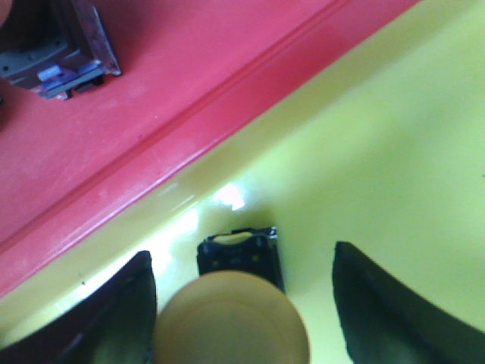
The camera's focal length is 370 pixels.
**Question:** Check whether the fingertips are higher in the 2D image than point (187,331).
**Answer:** Yes.

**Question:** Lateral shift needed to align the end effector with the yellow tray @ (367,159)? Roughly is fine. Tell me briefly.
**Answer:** Approximately 0.05 meters to the right.

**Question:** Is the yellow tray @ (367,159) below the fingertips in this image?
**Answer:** No.

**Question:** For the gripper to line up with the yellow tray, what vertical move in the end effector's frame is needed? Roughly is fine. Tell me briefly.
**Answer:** Looks like 0.02 meters up.

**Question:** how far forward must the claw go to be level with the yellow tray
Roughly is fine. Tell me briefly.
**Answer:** Something like 0.05 meters.

